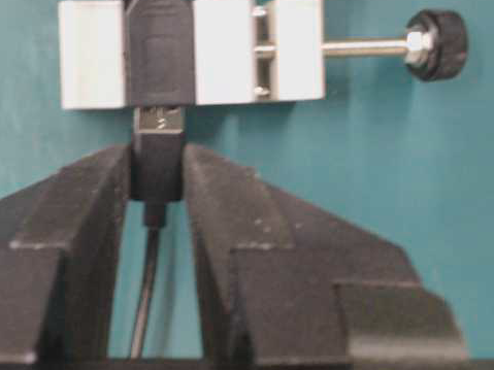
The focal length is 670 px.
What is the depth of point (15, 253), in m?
0.081
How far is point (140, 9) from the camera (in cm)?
14.6
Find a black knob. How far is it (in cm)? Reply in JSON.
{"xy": [447, 56], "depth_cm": 16.1}
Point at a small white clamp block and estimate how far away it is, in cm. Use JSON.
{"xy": [92, 25], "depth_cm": 14.4}
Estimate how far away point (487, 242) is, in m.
0.191
